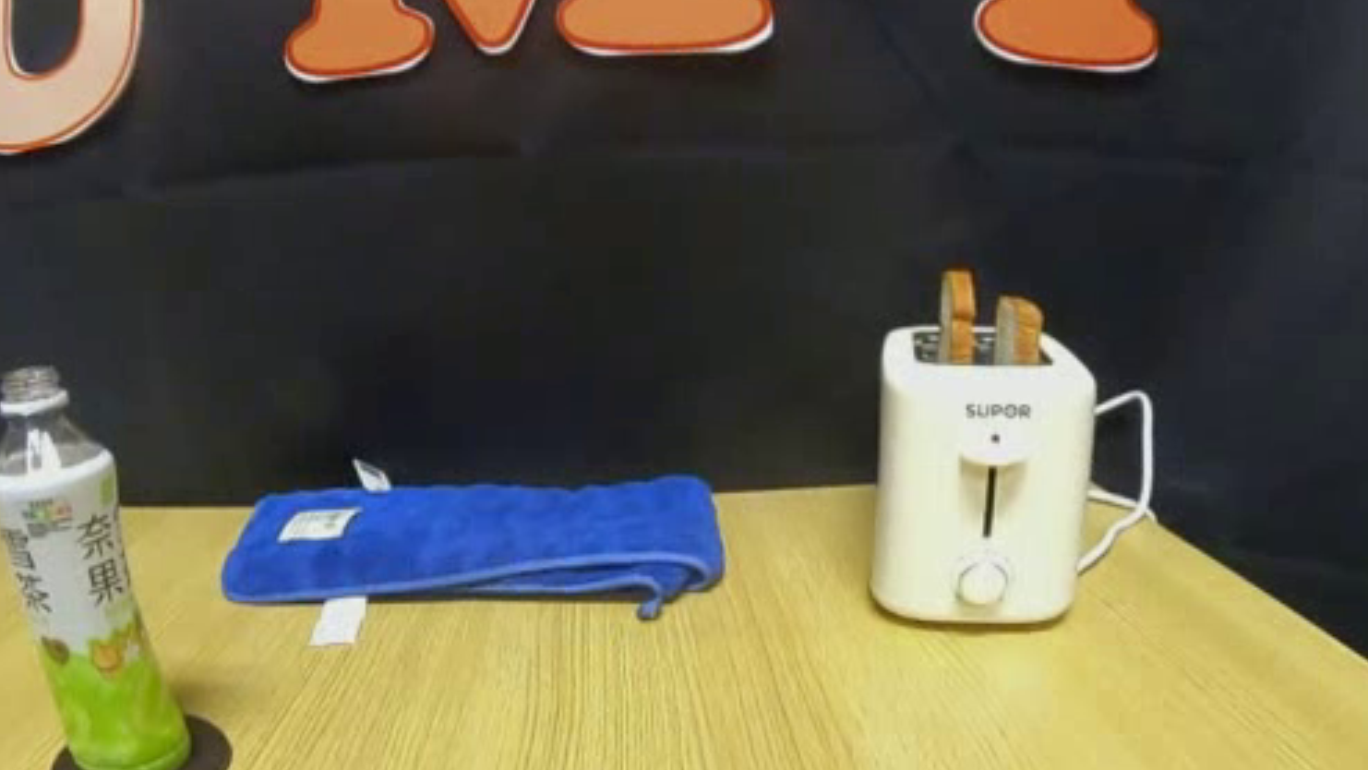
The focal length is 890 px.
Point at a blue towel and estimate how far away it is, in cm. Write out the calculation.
Position in the image: (436, 535)
Opposite edges: (224, 561), (717, 544)
Apparent size = √((717 - 224)² + (561 - 544)²) = 493 px
Physical size ≈ 35.7 cm
Distance = focal length × physical size / apparent size = 890 × 35.7 / 493 = 64.4 cm
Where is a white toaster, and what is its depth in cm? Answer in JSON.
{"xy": [990, 425], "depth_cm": 45.7}
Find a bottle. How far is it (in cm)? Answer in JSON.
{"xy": [54, 480], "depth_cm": 30.2}
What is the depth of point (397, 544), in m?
0.61
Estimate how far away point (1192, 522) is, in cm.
70.2
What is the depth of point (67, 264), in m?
0.70
